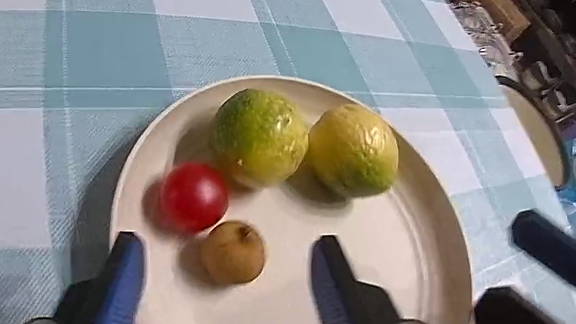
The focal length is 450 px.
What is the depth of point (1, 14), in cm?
28.4
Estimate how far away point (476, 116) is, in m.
0.415
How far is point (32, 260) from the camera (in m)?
0.204
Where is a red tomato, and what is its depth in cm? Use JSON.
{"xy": [192, 199], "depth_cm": 21.9}
